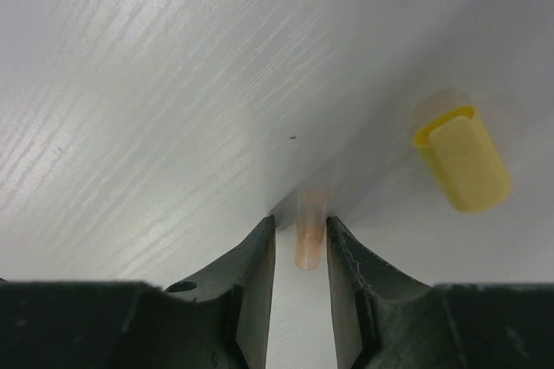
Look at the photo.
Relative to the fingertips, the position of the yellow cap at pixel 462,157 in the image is higher.
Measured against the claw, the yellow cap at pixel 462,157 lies right.
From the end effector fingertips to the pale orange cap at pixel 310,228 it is 6 millimetres.
